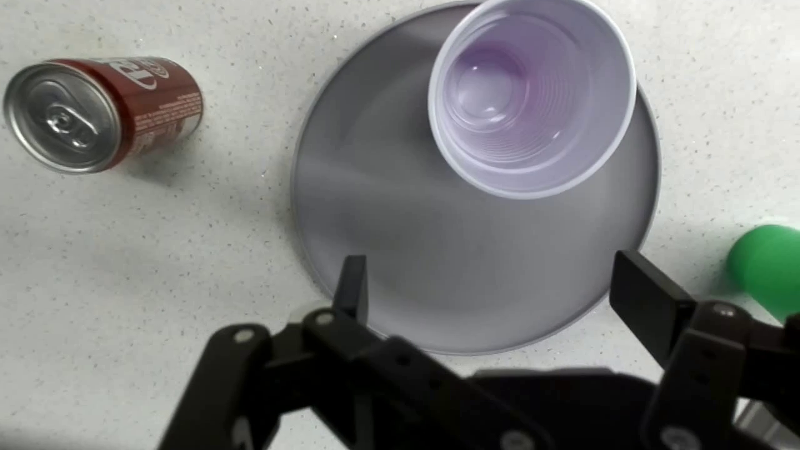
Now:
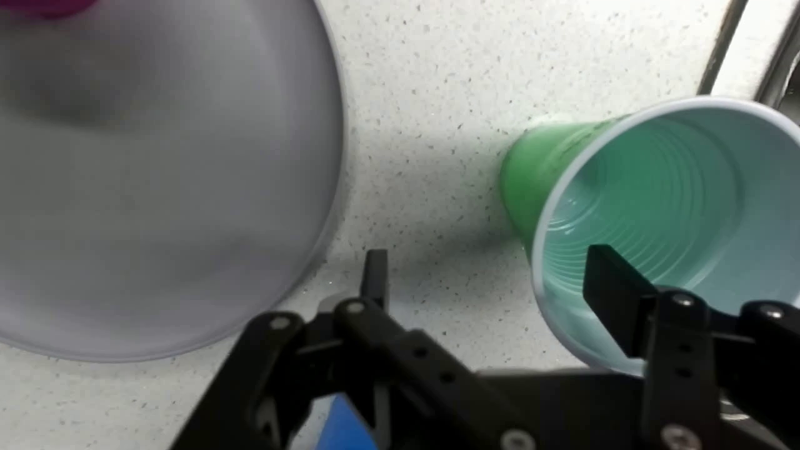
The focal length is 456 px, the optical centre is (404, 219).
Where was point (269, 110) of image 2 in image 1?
[593, 200]
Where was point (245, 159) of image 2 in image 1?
[567, 229]
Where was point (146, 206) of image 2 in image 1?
[491, 254]
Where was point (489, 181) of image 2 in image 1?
[721, 255]
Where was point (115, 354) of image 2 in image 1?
[446, 348]
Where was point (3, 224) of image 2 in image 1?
[393, 257]
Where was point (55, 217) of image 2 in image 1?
[429, 256]
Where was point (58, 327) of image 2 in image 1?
[410, 327]
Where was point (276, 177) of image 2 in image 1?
[584, 243]
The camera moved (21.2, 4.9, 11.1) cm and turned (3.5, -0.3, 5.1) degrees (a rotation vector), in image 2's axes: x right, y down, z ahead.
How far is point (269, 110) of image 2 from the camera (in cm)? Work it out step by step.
Match in image 1: (593, 200)
Lens distortion: small
With the camera's turn undone = (593, 200) rotated by (-3.5, 0.3, -5.1) degrees = (594, 211)
Shift in x = 594 - 269 = 325 px
Pixels from centre = 594 - 404 = 190 px
Depth = (focal length × move right - pixels from centre × move ahead) / shift = (456 × 21.2 - 190 × 11.1) / 325 = (9667.2 - 2109) / 325 = 7558.2 / 325 = 23.3 cm
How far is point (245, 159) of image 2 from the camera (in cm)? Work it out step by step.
Match in image 1: (567, 229)
Lens distortion: small
With the camera's turn undone = (567, 229) rotated by (-3.5, 0.3, -5.1) degrees = (572, 242)
Shift in x = 572 - 245 = 327 px
Pixels from centre = 572 - 404 = 168 px
Depth = (focal length × move right - pixels from centre × move ahead) / shift = (456 × 21.2 - 168 × 11.1) / 327 = (9667.2 - 1864.8) / 327 = 7802.4 / 327 = 23.9 cm
